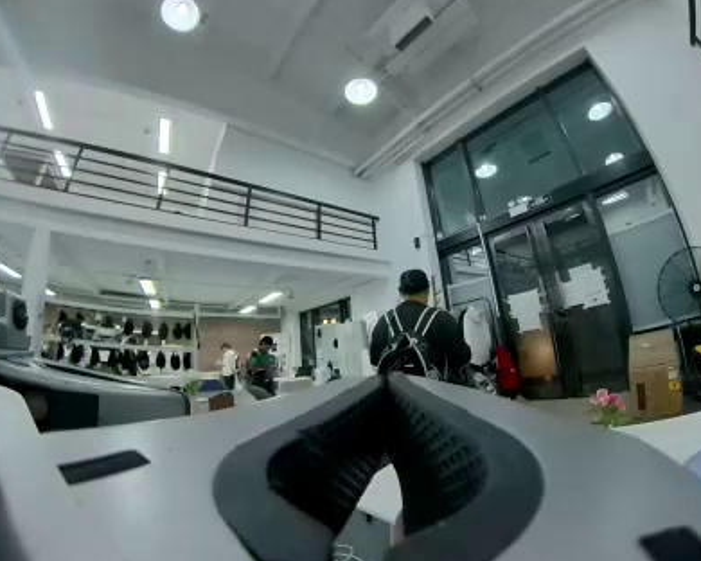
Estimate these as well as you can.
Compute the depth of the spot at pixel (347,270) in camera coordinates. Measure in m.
about 5.394m

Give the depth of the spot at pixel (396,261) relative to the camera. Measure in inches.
about 227.2in

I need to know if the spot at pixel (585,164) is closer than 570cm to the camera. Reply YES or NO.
YES

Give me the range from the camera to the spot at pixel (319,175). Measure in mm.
about 5801mm

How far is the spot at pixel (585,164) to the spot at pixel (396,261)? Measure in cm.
about 398.1cm

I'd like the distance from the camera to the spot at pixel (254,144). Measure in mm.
about 5106mm

